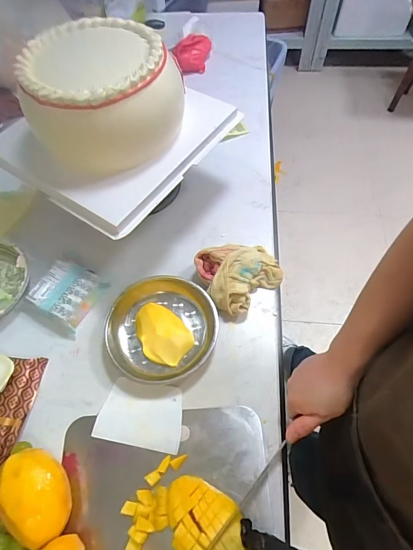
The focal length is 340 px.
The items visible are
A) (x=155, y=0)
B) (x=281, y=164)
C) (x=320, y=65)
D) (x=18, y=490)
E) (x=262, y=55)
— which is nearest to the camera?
(x=18, y=490)

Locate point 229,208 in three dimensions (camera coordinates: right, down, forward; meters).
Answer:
(0.050, -0.142, 0.722)

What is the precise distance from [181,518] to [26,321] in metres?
0.41

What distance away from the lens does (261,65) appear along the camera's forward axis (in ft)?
3.04

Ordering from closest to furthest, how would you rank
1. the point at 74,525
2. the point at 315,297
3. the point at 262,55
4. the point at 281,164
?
the point at 74,525, the point at 262,55, the point at 315,297, the point at 281,164

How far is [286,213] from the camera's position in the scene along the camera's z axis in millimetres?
1712

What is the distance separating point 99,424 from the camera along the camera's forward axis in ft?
1.70

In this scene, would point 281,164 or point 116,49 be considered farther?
point 281,164

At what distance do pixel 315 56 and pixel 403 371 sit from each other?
2.19m

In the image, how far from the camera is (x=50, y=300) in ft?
1.94

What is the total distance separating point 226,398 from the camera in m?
0.53

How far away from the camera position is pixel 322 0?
1616mm

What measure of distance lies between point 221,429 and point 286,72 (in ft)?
6.66

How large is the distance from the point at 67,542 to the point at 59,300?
1.134 feet

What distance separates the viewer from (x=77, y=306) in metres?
0.59

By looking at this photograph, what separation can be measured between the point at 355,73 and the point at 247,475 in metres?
2.38

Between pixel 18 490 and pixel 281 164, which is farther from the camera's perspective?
pixel 281 164

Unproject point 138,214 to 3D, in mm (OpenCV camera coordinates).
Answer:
(-108, -95, 533)

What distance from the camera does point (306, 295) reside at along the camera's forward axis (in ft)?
4.96

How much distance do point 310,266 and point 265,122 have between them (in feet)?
2.95

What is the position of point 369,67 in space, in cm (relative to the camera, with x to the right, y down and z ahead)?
(99.6, -126.6, 205.8)

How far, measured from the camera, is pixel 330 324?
1.44 metres

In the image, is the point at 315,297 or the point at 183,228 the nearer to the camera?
the point at 183,228
